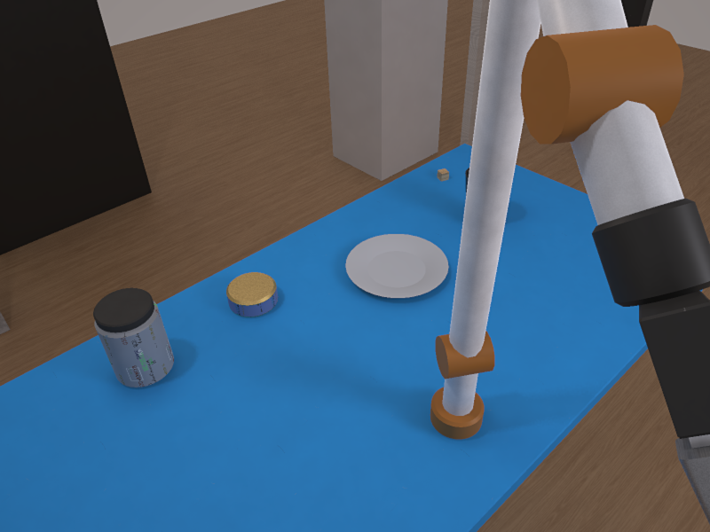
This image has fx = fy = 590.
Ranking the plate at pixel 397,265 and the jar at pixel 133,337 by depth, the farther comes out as the plate.
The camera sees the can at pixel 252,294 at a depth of 98.8 centimeters.
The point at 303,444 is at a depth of 79.9 centimeters.
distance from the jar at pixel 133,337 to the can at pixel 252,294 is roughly 22.3 centimeters
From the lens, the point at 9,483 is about 76.6 centimeters away.
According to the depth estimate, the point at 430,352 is 92.3 centimeters from the camera.
